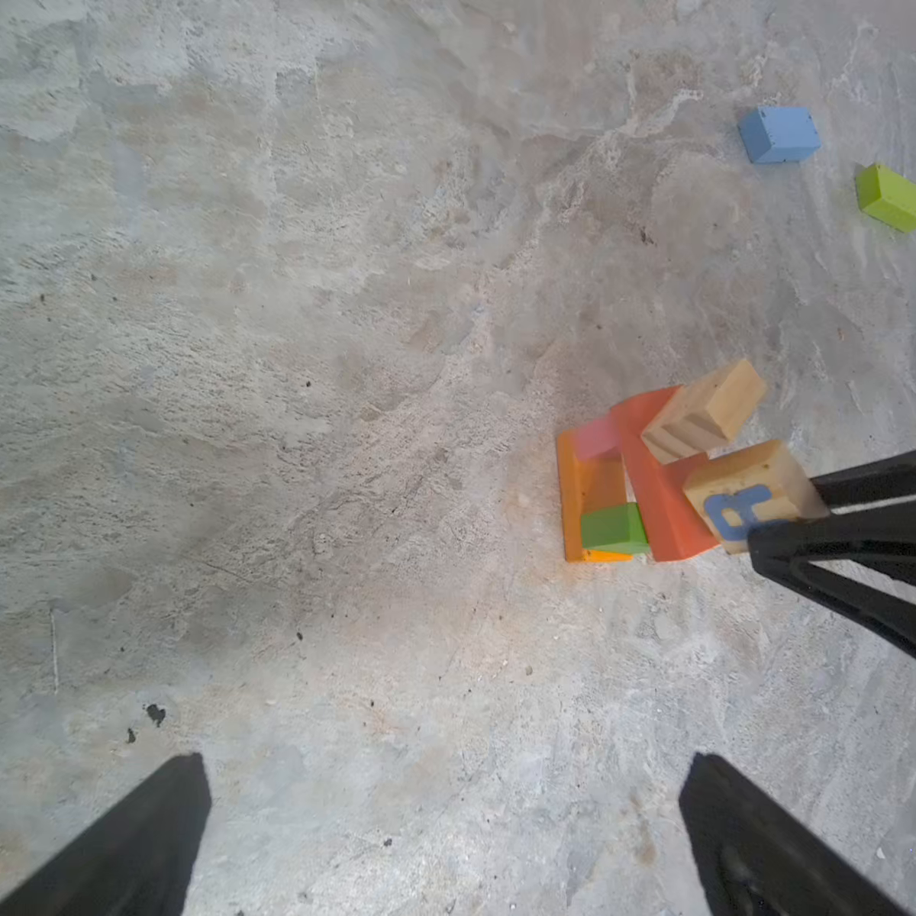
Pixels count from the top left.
- Exercise: find the lateral displacement from the fingertips to the plain tan wooden block at (702, 417). (in cm)
- Right by 8.5 centimeters
- Give the lateral move that would center the gripper on the light blue wooden brick. (in cm)
- Right by 23.1 centimeters
- Where is the plain tan wooden block at (702, 417) vertically relative to where my hand is pointing, in the wrist camera image, in cm?
- Up by 3.2 centimeters
- To aim the TCP right at the light blue wooden brick, is that up or down in the image?
- Up
